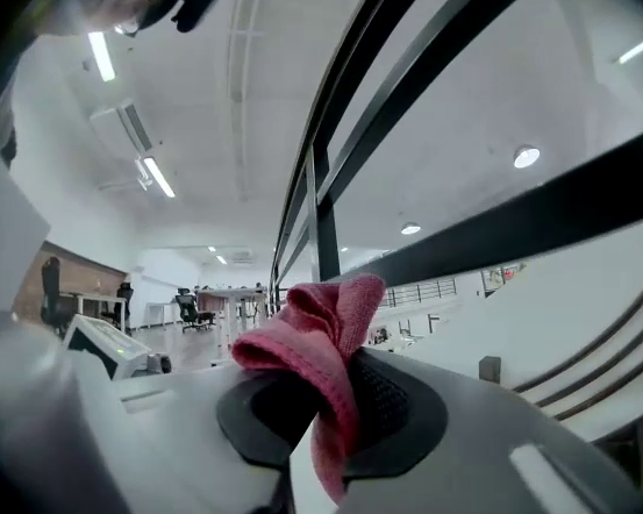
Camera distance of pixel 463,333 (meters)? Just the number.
1.146
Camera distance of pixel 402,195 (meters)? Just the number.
4.351
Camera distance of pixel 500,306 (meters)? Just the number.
0.887
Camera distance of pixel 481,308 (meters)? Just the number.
1.029
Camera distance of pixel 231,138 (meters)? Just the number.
2.582
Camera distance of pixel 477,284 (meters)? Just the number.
5.084
